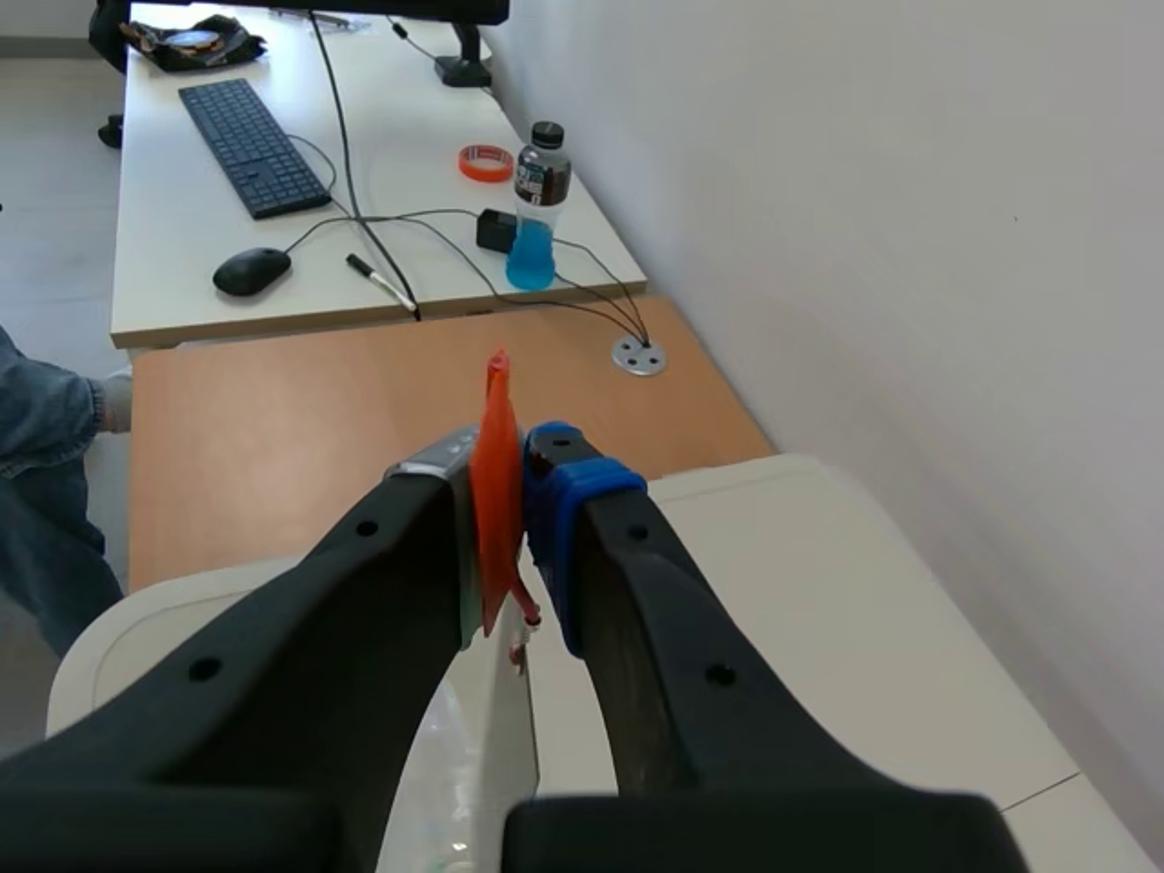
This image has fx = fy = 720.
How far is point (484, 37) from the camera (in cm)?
149.2
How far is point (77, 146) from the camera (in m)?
2.152
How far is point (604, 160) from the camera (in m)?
1.136
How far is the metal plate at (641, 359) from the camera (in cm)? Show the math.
True size ≈ 7.2 cm
Opposite edges: (614, 350), (667, 364)
Size in the image = √((667 − 614)² + (364 − 350)²) = 55 px
Distance = focal length × true size / size in the image = 720 × 7.2 / 55 = 94.3 cm
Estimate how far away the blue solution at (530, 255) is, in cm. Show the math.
True size ≈ 9.3 cm
Opposite edges: (530, 220), (530, 290)
Size in the image = 290 − 220 = 70 px
Distance = focal length × true size / size in the image = 720 × 9.3 / 70 = 95.7 cm
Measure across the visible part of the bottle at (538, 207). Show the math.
True size ≈ 22.4 cm
Opposite edges: (524, 287), (553, 123)
Size in the image = √((553 − 524)² + (287 − 123)²) = 167 px
